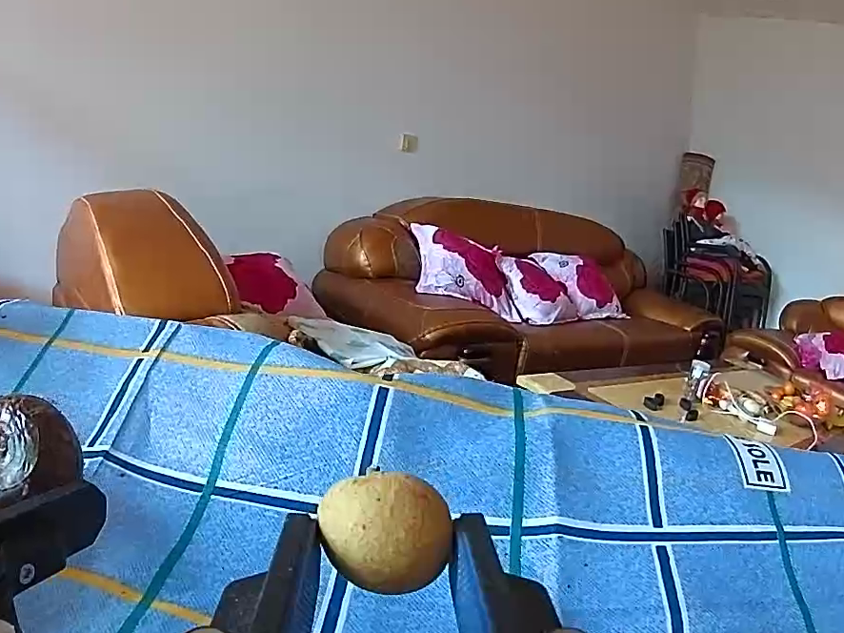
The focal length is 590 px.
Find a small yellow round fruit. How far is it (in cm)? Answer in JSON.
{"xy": [385, 525], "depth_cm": 10.9}
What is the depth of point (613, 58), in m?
3.186
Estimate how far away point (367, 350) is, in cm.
152.3
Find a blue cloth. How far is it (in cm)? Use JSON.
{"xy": [825, 573], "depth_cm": 23.6}
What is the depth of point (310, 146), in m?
2.540
